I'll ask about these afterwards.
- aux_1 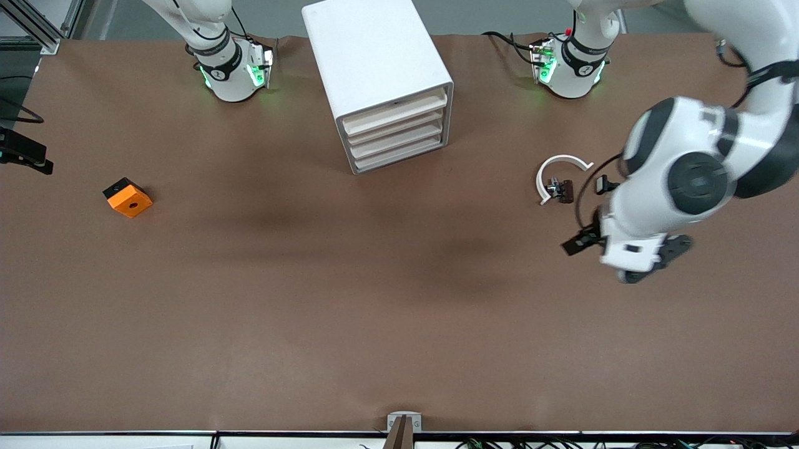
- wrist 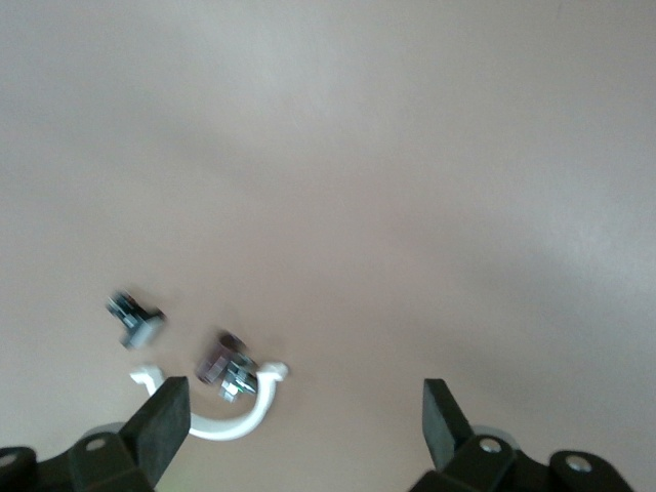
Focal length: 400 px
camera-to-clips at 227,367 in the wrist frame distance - 48 centimetres
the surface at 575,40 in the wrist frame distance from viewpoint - 35 centimetres
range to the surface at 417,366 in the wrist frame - 45 centimetres
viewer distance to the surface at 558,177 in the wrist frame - 38 centimetres
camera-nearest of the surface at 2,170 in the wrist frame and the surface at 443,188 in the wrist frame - the surface at 443,188 in the wrist frame
